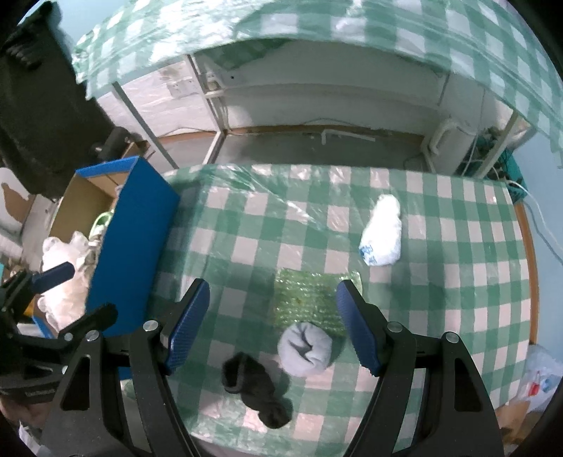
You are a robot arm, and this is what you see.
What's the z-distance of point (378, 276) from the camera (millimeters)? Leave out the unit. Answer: 246
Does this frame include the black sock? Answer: Yes.
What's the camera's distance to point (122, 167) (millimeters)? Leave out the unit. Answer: 256
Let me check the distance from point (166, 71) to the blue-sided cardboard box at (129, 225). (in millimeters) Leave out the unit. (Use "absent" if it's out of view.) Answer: 769
